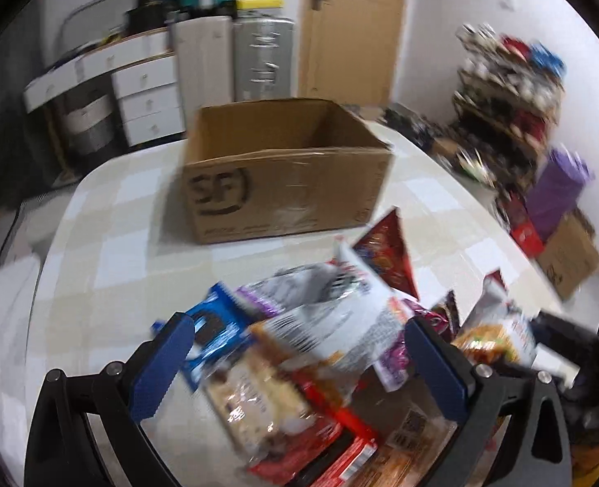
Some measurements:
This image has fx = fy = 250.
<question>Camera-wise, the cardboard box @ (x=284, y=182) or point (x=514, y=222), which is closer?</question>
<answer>the cardboard box @ (x=284, y=182)</answer>
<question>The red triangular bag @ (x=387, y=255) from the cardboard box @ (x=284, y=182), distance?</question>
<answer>~11.0 cm</answer>
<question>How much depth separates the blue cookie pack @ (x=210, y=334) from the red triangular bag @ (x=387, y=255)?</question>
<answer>~2.8 cm</answer>
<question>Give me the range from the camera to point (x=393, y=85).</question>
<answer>~198.6 cm</answer>
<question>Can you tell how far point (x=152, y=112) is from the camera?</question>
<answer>~110.1 cm</answer>
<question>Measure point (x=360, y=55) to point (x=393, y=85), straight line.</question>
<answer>~50.8 cm</answer>
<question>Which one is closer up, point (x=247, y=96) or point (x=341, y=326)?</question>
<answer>point (x=341, y=326)</answer>
